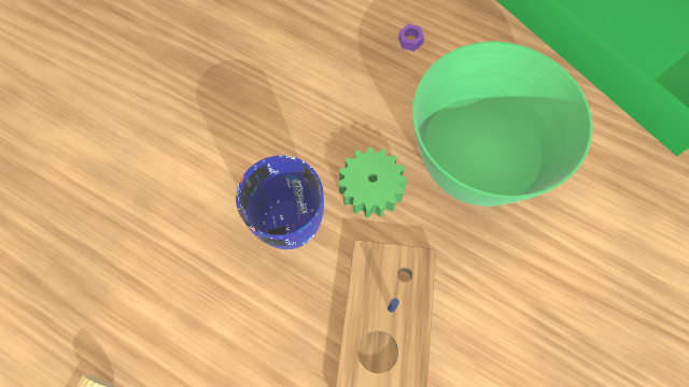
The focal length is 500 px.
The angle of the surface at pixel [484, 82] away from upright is 15 deg.
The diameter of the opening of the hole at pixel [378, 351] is 2.3 centimetres.
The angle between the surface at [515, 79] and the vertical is 15 deg.
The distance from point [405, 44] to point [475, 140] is 8.8 centimetres.
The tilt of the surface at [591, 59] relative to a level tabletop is 90 deg.
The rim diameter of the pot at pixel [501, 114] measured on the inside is 10.1 centimetres.
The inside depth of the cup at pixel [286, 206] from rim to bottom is 5.0 centimetres.
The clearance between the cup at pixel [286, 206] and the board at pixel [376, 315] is 2.3 centimetres.
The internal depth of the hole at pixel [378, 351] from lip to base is 0.7 centimetres.
